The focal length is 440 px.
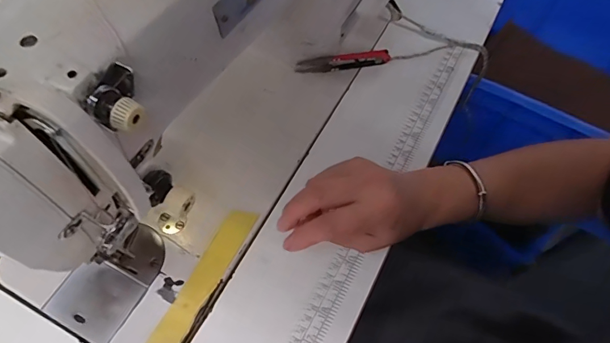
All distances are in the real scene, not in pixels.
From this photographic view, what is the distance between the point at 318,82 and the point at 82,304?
31.0 cm

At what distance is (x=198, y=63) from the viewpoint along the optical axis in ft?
0.871

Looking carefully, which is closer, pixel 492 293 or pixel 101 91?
pixel 101 91

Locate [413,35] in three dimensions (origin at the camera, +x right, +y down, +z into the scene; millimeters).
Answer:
(126, -158, 512)

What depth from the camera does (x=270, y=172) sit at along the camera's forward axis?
0.432 meters

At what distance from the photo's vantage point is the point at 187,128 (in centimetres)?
43.8

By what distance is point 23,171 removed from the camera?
19.6cm

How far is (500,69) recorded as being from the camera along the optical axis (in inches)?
34.03

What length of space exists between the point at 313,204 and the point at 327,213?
0.013m

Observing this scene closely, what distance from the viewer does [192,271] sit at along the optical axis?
37.8cm

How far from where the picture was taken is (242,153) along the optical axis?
17.25 inches

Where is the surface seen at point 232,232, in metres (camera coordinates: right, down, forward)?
(-0.066, 0.055, 0.397)

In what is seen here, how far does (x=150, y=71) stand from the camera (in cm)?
23.5

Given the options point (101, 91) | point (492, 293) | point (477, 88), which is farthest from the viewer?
point (477, 88)

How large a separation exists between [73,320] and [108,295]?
1.21 inches

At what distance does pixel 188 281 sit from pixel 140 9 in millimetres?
229

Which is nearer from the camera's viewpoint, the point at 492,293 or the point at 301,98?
the point at 301,98

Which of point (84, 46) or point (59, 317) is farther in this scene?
point (59, 317)

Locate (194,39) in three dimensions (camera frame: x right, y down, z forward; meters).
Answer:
(-0.065, -0.078, 0.259)

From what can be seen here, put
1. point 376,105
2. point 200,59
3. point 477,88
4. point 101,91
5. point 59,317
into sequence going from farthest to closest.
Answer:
point 477,88 > point 376,105 > point 59,317 > point 200,59 > point 101,91

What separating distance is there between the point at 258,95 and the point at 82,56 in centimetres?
25.9

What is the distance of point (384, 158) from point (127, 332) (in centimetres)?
27.7

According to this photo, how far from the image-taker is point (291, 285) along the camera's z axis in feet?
1.243
